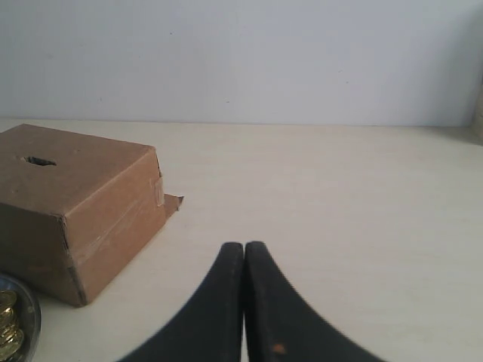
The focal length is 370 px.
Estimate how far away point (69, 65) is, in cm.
68.3
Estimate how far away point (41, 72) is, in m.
0.697
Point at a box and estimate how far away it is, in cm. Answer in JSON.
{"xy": [76, 204], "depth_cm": 30.6}
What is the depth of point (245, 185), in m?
0.516
